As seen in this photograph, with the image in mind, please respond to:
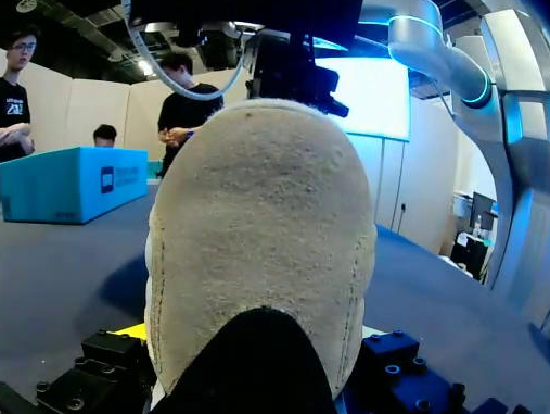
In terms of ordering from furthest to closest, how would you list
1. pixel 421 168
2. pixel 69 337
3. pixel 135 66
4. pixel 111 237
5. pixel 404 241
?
pixel 135 66 > pixel 421 168 > pixel 404 241 > pixel 111 237 > pixel 69 337

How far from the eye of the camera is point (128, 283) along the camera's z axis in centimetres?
17.1

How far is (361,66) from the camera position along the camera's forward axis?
56.58 inches

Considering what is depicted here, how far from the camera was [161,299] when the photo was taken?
0.06m

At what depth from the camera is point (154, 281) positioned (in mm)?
66

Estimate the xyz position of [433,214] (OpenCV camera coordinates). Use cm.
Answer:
(188.7, 2.9, 225.5)

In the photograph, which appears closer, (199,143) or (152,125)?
(199,143)

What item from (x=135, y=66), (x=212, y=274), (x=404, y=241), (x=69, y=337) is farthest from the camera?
(x=135, y=66)

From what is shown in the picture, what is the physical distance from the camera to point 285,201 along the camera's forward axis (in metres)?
0.07

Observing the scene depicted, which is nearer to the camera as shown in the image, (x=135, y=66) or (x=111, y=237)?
(x=111, y=237)

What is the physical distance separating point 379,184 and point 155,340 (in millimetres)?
2237

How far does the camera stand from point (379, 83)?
139.9 cm

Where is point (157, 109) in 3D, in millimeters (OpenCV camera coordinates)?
(-1295, -1163, 2216)

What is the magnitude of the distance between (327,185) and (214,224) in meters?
0.04

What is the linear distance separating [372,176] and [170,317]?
7.660ft

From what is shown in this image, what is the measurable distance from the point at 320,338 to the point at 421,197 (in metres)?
2.73

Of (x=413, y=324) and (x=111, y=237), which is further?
(x=111, y=237)

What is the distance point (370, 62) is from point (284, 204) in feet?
6.17

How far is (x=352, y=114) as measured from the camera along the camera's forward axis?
156.1cm

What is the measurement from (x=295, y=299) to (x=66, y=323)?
0.17 m

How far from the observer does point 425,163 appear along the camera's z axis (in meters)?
2.17

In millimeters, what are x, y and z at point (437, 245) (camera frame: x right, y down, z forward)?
(2047, 397, 2311)

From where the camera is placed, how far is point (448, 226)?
226.0cm
